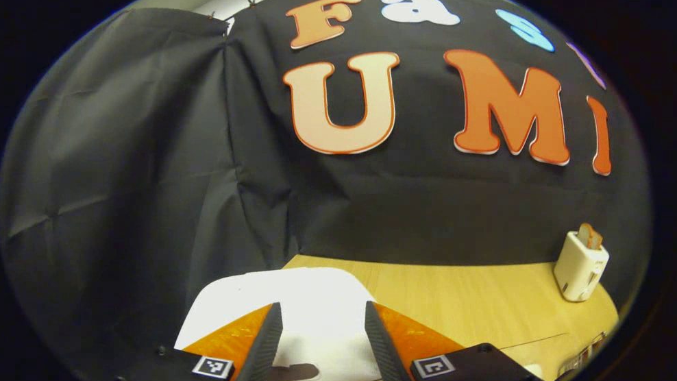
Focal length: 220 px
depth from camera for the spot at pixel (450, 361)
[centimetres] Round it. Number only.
6
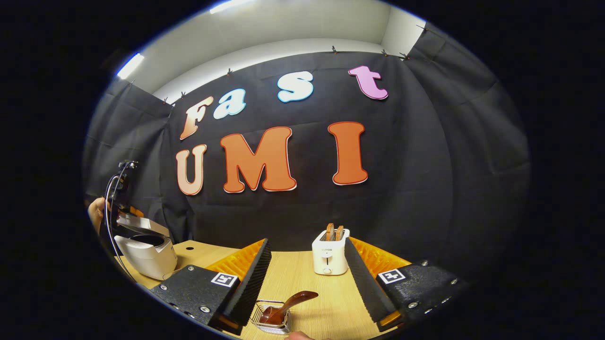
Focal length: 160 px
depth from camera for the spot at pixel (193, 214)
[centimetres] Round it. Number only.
76
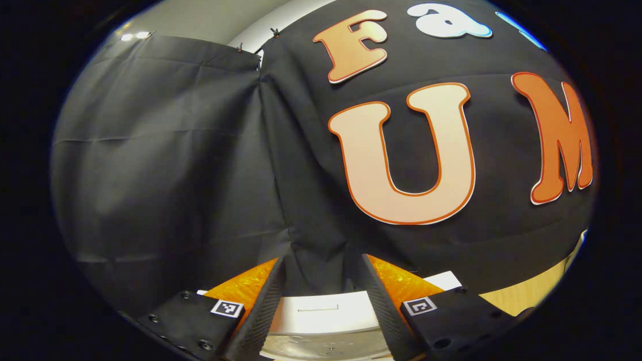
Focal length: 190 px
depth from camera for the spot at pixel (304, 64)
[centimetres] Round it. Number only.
60
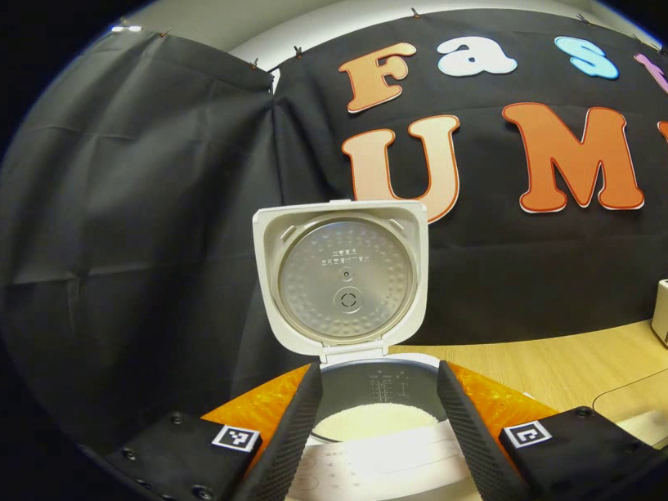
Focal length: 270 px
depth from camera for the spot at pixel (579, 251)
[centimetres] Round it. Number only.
43
